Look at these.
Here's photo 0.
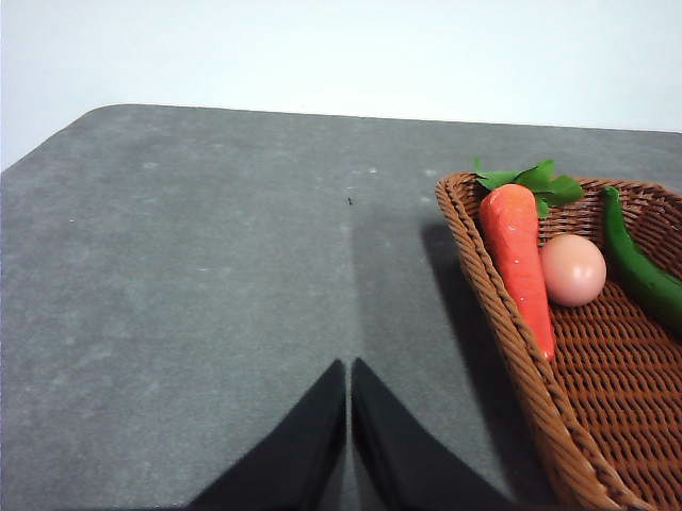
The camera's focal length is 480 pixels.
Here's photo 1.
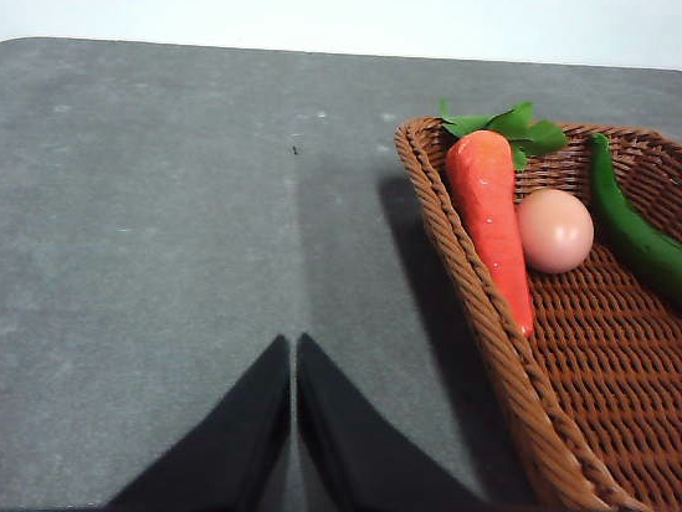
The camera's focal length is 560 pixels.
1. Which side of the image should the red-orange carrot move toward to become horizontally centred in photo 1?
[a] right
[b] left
b
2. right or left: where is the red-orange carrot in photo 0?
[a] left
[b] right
b
